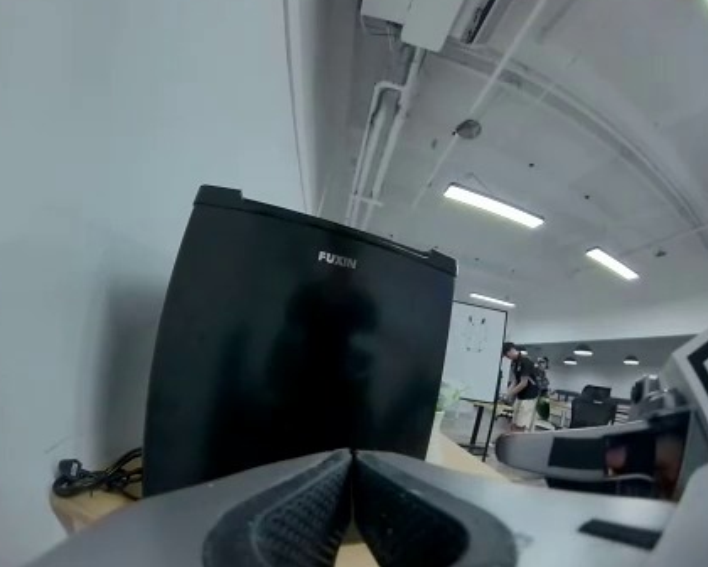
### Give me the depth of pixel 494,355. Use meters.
About 2.226 meters.

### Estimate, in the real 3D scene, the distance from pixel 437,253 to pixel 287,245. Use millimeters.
About 231 millimeters.

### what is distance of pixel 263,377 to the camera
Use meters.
About 0.292 meters.

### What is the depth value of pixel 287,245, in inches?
About 13.0 inches.

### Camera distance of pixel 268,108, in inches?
About 36.4 inches.

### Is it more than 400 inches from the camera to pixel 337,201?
No.

